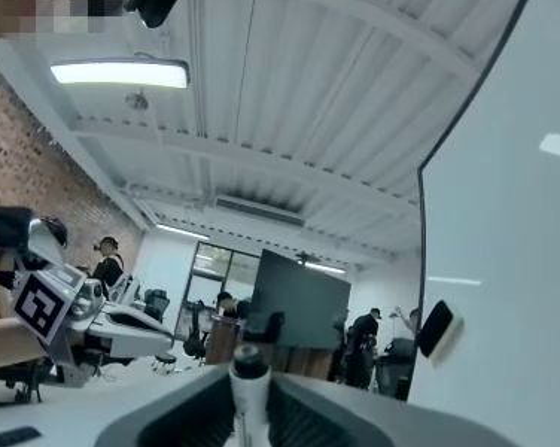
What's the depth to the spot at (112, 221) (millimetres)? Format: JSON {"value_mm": 3530}
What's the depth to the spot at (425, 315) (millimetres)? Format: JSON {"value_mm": 444}
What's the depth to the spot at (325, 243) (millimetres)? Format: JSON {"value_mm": 4385}
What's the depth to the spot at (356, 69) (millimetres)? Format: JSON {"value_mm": 1507}
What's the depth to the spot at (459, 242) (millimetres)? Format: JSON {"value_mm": 387}
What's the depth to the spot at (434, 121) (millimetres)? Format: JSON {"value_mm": 1737}
